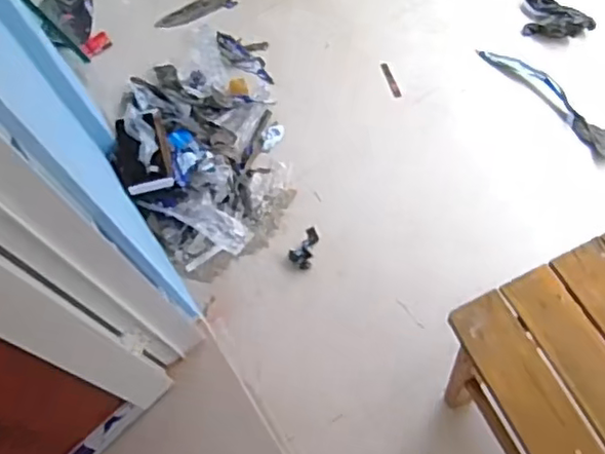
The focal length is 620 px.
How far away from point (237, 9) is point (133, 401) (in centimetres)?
121.9

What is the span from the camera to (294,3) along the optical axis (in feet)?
6.479

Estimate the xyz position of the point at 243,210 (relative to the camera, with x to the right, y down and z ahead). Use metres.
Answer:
(-0.150, -0.051, 1.636)

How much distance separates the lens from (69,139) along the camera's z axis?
140.7 centimetres

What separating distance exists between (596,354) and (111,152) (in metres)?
1.258

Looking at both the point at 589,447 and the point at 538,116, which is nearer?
the point at 589,447

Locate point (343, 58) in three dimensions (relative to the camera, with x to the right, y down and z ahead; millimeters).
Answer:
(127, -524, 1863)

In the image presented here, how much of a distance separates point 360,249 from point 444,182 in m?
0.289

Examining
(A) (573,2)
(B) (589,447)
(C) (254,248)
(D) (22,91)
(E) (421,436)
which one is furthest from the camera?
(A) (573,2)

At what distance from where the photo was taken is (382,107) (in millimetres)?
1760

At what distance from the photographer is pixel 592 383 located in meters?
0.959

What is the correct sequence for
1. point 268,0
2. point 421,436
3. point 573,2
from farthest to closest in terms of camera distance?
point 268,0
point 573,2
point 421,436

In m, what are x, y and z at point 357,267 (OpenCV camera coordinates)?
(0.136, 0.091, 1.517)

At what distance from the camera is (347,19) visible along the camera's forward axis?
6.338ft

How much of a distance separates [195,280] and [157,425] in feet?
1.084

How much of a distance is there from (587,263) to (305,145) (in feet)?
2.881

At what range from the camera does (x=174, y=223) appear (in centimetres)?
164.9

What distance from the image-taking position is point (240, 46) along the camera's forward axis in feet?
6.216

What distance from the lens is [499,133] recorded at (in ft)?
5.457

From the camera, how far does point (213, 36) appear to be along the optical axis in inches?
75.80

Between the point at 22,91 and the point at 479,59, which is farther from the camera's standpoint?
the point at 479,59

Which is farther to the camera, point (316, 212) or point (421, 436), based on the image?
point (316, 212)

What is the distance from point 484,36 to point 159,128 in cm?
100.3
